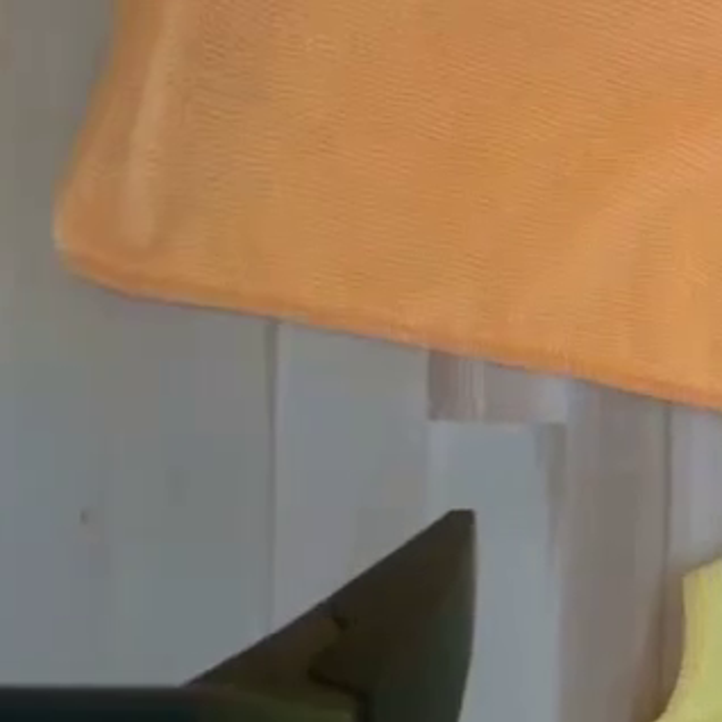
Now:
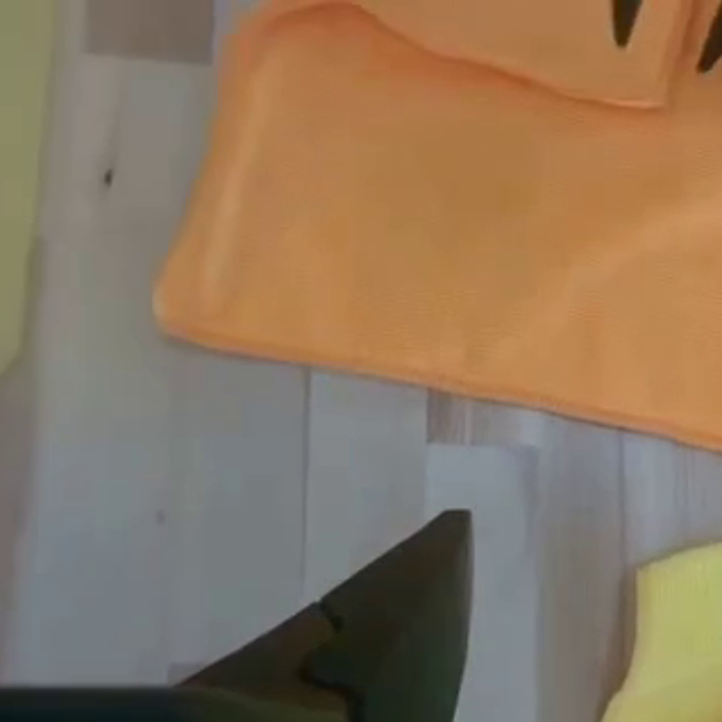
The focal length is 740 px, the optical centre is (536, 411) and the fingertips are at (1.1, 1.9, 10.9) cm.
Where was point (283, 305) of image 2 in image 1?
[234, 240]
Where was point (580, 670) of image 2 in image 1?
[609, 694]
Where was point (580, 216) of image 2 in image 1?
[627, 122]
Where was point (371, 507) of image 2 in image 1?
[357, 501]
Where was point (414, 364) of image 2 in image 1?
[410, 318]
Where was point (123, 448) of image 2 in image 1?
[28, 425]
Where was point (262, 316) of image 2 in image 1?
[205, 254]
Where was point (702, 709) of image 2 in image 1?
out of view
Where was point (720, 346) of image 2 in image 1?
out of view
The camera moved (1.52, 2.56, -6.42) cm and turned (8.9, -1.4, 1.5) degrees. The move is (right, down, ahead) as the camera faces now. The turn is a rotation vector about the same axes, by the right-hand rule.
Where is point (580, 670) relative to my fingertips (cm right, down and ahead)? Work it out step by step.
Match in image 1: (609, 694)
Lens distortion: small
Without the rotation = (609, 694) rotated by (-8.9, 1.4, -1.5) degrees = (643, 834)
Parallax in y = 834 − 670 = 164 px
Pixels from centre = 834 − 411 = 423 px
Depth = (focal length × move down − pixels from centre × move ahead) ÷ parallax = (740 × 2.56 − 423 × (-6.42)) ÷ 164 = (1894.4 − (-2715.66)) ÷ 164 = 4610.06 ÷ 164 = 28.1 cm
Right of the camera = (x − centre x) × depth ÷ focal length = (580 − 536) × 28.1 ÷ 740 = 1.7 cm
Down from the camera = (y − centre y) × depth ÷ focal length = (670 − 411) × 28.1 ÷ 740 = 9.8 cm
Offset = (right, down, depth) − fingertips = (1.7, 9.8, 28.1) − (1.1, 1.9, 10.9) = (0.6, 7.9, 17.2) cm
Would closing now pinch that exact spot? no
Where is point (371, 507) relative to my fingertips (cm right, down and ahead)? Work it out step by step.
Match in image 1: (357, 501)
Lens distortion: small
Without the rotation = (357, 501) rotated by (-8.9, 1.4, -1.5) degrees = (375, 625)
Parallax in y = 625 − 507 = 118 px
Pixels from centre = 625 − 411 = 214 px
Depth = (focal length × move down − pixels from centre × move ahead) ÷ parallax = (740 × 2.56 − 214 × (-6.42)) ÷ 118 = (1894.4 − (-1373.88)) ÷ 118 = 3268.28 ÷ 118 = 27.7 cm
Right of the camera = (x − centre x) × depth ÷ focal length = (371 − 536) × 27.7 ÷ 740 = -6.2 cm
Down from the camera = (y − centre y) × depth ÷ focal length = (507 − 411) × 27.7 ÷ 740 = 3.6 cm
Offset = (right, down, depth) − fingertips = (-6.2, 3.6, 27.7) − (1.1, 1.9, 10.9) = (-7.3, 1.7, 16.8) cm
Would closing now pinch that exact spot? no
